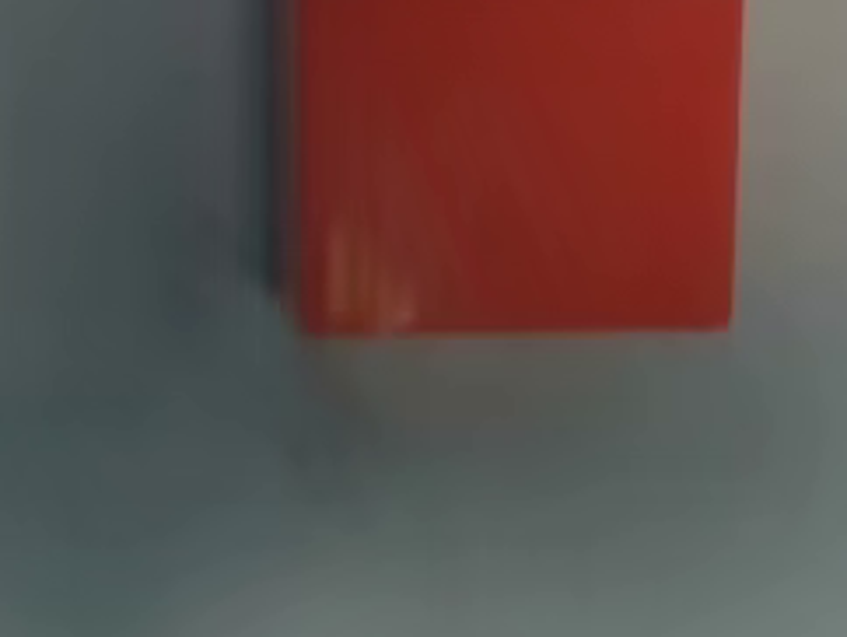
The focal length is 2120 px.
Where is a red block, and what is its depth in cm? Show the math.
Location: (519, 33)
Edge pixels: (295, 101), (736, 101)
Span in the image = 736 − 295 = 441 px
True span ≈ 4.1 cm
Depth = focal length × true span ÷ span in the image = 2120 × 4.1 ÷ 441 = 19.7 cm
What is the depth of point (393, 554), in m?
0.24
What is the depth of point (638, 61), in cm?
19.6
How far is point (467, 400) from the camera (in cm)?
24.1
